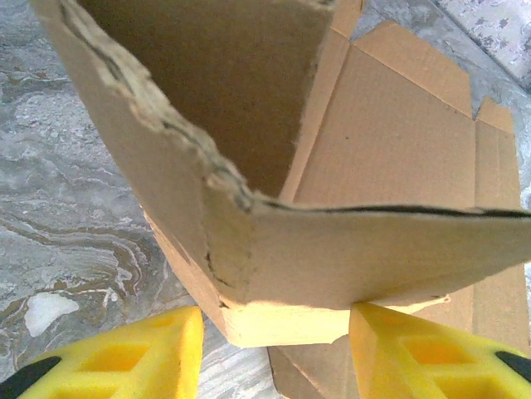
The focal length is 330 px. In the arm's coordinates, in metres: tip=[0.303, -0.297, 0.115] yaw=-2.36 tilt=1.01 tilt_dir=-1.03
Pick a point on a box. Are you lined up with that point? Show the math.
Box: at (250, 250)
Where the gripper would land if lowered vertically: (274, 322)
Gap right in the picture ≈ -0.020 m
Gap up in the picture ≈ 0.004 m
Picture right, in the arm's axes = (cos(yaw), sin(yaw)) = (cos(-2.36), sin(-2.36)) = (-0.710, -0.704)
Picture up, in the arm's axes = (-sin(yaw), cos(yaw)) = (0.704, -0.710)
Move = gap right × picture right + gap up × picture up = -0.020 × (-0.710, -0.704) + 0.004 × (0.704, -0.710) = (0.017, 0.011) m
New position = tip + move = (0.303, -0.297) + (0.017, 0.011) = (0.320, -0.286) m
Distance to move = √(0.017² + 0.011²) = 0.02025 m
Lined up (within 0.02 m)? 0.02025 ≥ 0.02, so no
